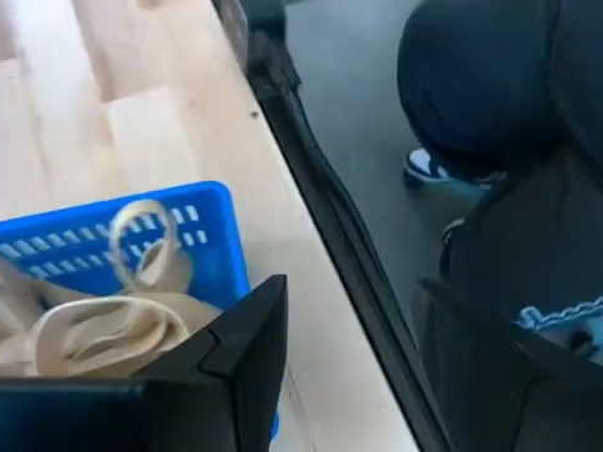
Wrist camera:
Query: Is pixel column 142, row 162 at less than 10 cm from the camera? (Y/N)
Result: N.
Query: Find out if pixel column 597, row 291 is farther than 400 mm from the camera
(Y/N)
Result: Y.
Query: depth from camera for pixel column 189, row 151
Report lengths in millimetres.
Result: 262 mm.
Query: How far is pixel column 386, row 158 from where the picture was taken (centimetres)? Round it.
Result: 119 cm.
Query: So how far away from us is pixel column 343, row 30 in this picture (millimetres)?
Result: 1376 mm.
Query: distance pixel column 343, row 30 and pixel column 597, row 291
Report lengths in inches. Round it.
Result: 45 in.
